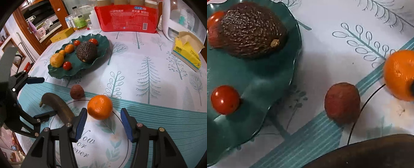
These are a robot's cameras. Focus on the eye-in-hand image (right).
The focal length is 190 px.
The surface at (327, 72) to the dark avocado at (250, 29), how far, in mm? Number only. 83
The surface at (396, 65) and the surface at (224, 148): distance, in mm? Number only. 154
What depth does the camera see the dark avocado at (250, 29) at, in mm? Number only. 154
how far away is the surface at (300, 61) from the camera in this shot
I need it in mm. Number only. 191
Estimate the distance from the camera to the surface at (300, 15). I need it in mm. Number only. 231
